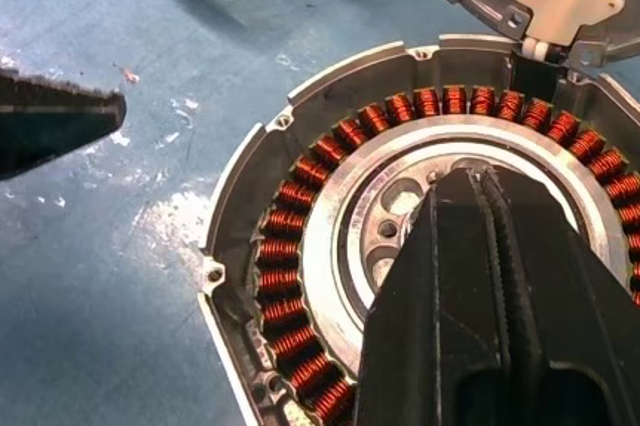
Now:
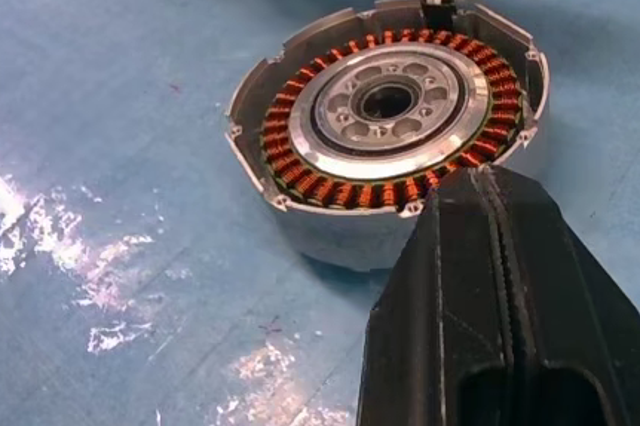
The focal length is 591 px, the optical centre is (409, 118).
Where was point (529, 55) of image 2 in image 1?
out of view
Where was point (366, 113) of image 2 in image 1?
hidden
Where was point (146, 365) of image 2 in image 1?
out of view
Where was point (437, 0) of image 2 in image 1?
[539, 53]
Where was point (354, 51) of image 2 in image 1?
[402, 119]
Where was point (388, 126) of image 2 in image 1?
hidden
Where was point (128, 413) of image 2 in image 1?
out of view
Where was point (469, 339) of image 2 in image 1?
on the gripper
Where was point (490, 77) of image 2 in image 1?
[619, 221]
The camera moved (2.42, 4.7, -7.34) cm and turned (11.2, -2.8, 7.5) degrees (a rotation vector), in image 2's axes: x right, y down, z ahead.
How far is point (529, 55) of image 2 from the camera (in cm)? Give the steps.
In image 1: out of view, so can't triangulate
Depth by eye ≈ 17.5 cm
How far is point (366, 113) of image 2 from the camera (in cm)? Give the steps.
In image 1: hidden, so can't triangulate
Depth by eye ≈ 17.6 cm
